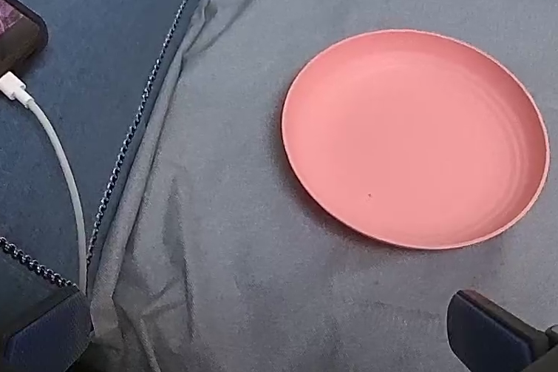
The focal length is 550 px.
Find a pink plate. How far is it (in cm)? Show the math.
Location: (412, 135)
Edge pixels: (286, 96), (544, 182)
Size in pixels = sqrt((544 - 286)**2 + (182 - 96)**2) = 272 px
Real size ~ 20.1 cm
Distance = focal length * real size / size in pixels = 550 * 20.1 / 272 = 40.6 cm
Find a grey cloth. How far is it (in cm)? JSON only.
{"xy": [280, 325], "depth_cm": 33.4}
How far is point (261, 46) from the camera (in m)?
0.47
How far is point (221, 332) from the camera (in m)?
0.33
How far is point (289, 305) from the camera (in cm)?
34.1
